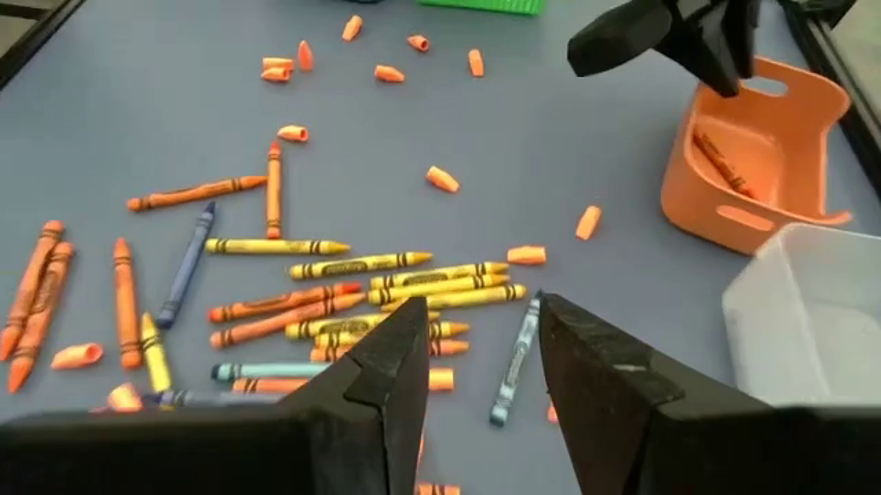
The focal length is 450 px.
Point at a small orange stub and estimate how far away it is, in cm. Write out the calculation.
Location: (527, 255)
Endpoints: (507, 255), (545, 255)
Size in the image = 545 - 507 = 38 px
True size: about 2.5 cm
Distance = focal length * true size / size in the image = 450 * 2.5 / 38 = 29.6 cm
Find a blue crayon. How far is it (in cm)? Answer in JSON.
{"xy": [170, 310], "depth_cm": 26.5}
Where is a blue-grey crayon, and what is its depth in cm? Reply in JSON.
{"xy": [227, 371], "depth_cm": 24.9}
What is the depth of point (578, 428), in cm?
8.2
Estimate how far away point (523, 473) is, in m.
0.237
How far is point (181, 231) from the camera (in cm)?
30.0
